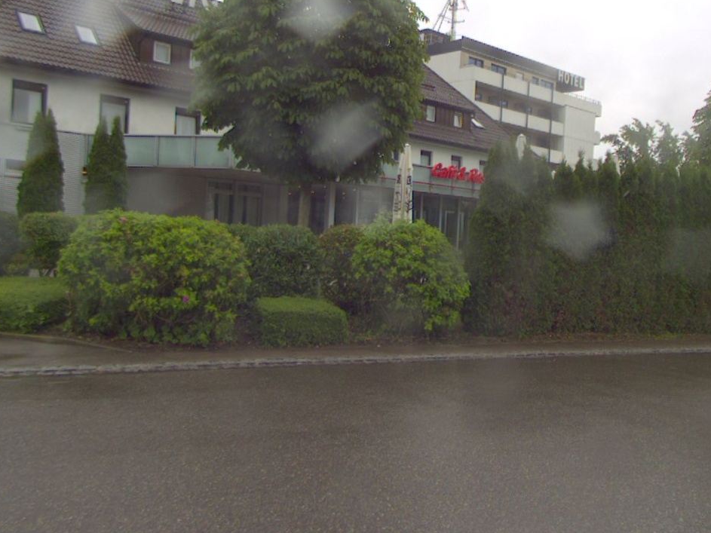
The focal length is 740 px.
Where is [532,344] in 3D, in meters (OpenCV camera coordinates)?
(2.81, 1.19, 11.79)

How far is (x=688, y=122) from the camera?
19805 millimetres

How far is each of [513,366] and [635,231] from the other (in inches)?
130

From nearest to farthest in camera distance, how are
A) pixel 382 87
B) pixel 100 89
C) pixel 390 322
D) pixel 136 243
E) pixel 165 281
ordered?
pixel 136 243
pixel 165 281
pixel 390 322
pixel 382 87
pixel 100 89

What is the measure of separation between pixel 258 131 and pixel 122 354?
22.0 feet

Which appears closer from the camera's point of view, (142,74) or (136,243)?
(136,243)

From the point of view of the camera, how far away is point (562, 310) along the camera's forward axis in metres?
12.2

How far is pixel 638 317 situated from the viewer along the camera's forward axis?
12858 mm

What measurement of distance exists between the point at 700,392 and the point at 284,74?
31.0 ft

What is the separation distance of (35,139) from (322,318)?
12.7 meters

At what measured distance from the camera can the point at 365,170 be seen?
16.2 meters

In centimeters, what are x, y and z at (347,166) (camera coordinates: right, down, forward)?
(-18, -204, 1569)

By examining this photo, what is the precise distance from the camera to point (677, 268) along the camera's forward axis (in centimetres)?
1315

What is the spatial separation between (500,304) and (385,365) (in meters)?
2.05

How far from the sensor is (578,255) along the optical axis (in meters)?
12.3

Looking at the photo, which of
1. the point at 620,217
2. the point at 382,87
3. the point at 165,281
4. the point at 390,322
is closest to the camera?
the point at 165,281

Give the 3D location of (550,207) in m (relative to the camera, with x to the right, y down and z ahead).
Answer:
(3.20, -0.93, 12.10)

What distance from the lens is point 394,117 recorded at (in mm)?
14972

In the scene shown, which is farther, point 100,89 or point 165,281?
point 100,89

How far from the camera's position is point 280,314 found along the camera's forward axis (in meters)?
10.0

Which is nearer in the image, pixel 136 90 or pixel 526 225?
pixel 526 225

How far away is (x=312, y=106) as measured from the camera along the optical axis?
553 inches

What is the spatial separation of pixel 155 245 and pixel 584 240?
22.9ft
